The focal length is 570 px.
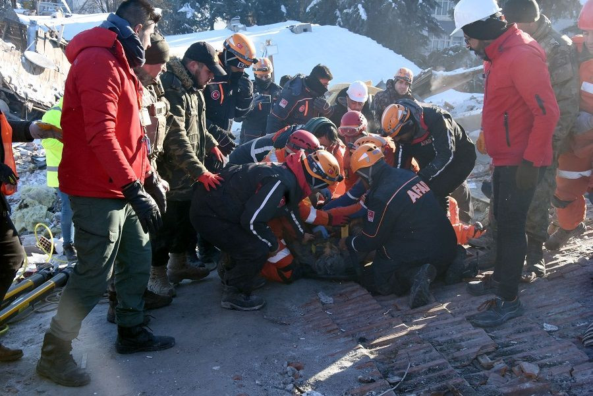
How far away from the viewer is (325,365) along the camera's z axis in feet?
12.2

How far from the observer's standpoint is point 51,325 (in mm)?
3395

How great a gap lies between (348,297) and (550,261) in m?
1.99

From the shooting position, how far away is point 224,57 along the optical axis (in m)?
6.32

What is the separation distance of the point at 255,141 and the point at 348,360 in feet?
9.77

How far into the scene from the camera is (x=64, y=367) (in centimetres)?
337

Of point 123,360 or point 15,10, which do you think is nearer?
point 123,360

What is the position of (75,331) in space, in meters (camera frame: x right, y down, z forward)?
(-1.33, 0.80, 3.40)

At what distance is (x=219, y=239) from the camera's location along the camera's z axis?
468cm

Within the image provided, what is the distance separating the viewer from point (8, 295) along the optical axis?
4582mm

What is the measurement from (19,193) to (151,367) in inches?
281

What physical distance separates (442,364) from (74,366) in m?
2.30

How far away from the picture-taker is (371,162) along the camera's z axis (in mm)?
4926

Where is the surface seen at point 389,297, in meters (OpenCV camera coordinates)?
(0.80, 0.86, 4.89)

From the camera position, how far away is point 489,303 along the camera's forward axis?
14.4 feet

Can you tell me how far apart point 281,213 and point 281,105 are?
3.09 m

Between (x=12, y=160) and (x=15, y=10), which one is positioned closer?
(x=12, y=160)

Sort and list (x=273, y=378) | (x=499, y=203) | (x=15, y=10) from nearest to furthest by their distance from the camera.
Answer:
1. (x=273, y=378)
2. (x=499, y=203)
3. (x=15, y=10)

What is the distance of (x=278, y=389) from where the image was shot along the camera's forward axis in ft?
11.3

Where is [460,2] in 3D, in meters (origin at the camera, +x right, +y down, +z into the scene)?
(1.21, -1.44, 4.21)

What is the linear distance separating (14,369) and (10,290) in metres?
1.37

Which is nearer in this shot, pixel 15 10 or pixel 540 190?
pixel 540 190

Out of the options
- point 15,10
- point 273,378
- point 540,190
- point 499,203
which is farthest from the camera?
point 15,10
